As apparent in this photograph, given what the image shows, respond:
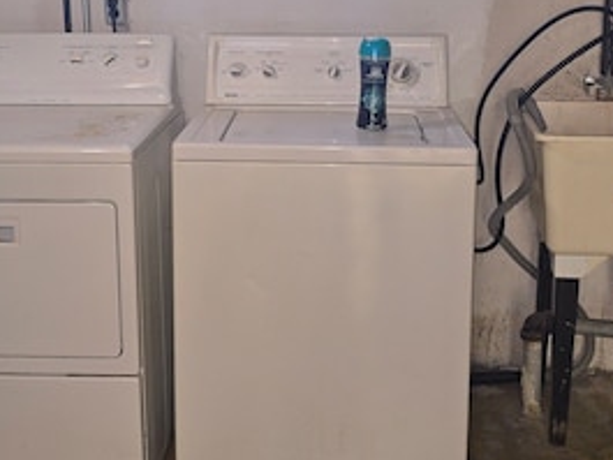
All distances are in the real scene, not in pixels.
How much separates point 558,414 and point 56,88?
4.90 ft

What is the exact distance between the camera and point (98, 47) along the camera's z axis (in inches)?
96.9

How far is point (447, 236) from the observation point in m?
1.95

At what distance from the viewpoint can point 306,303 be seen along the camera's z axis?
201 cm

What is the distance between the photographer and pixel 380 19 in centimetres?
259

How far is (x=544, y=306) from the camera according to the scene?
257 centimetres

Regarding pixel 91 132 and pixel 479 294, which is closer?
pixel 91 132

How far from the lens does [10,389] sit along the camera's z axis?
6.82 feet

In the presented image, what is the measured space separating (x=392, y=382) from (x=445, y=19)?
1.05 meters

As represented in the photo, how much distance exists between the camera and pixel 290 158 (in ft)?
6.35

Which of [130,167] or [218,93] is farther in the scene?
[218,93]

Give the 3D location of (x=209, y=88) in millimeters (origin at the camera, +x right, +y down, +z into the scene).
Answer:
(-248, -360, 2417)

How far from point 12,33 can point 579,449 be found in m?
1.81

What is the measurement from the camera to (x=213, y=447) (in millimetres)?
2106

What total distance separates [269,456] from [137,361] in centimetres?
35

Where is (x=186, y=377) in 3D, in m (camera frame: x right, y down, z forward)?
(-0.26, 0.31, 2.06)

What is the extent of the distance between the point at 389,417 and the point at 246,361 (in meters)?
0.32

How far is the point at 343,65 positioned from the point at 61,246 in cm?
85

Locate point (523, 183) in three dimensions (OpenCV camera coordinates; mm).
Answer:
(544, -119, 2430)

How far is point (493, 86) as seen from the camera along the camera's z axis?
2.62 metres

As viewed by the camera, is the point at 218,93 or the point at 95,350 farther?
the point at 218,93
